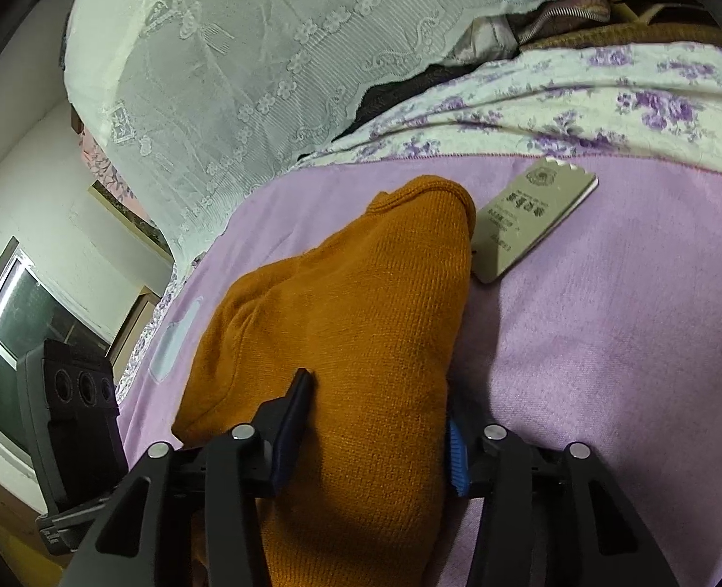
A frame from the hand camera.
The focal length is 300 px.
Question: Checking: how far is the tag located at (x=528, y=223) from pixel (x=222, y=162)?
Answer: I get 29.1 in.

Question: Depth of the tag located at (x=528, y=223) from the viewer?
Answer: Roughly 5.0 in from the viewpoint.

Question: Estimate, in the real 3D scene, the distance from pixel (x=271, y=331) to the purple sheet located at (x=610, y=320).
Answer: Approximately 6.1 in.

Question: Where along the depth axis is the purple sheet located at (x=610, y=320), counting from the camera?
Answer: Maybe 3.1 in.

